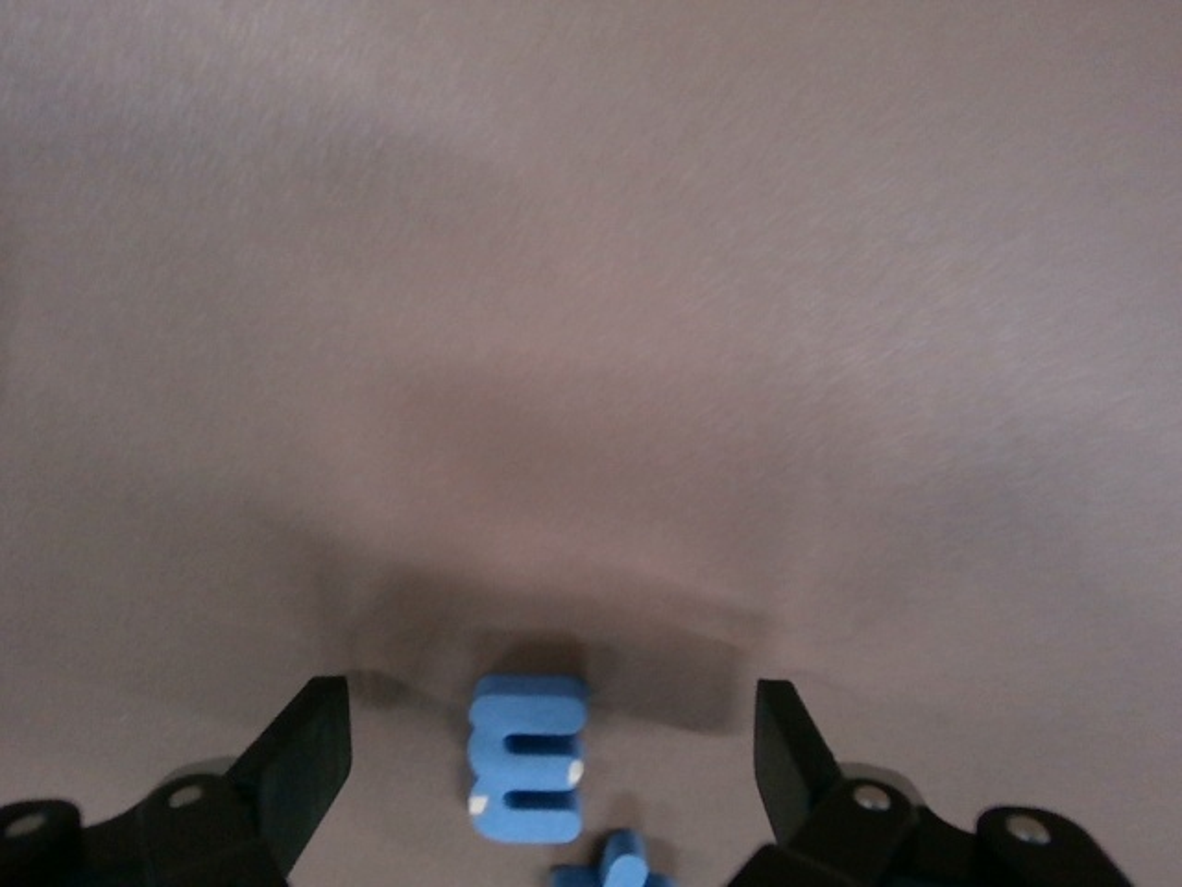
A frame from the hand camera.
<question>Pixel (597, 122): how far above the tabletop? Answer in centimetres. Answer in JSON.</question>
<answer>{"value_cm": 0.0}</answer>
